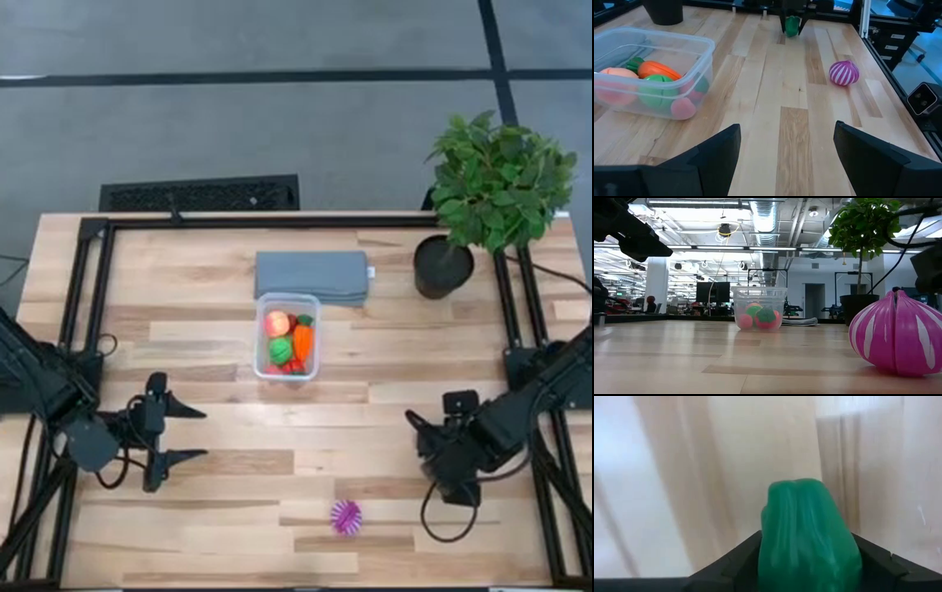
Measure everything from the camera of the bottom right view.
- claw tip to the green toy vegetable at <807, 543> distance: 4 cm.
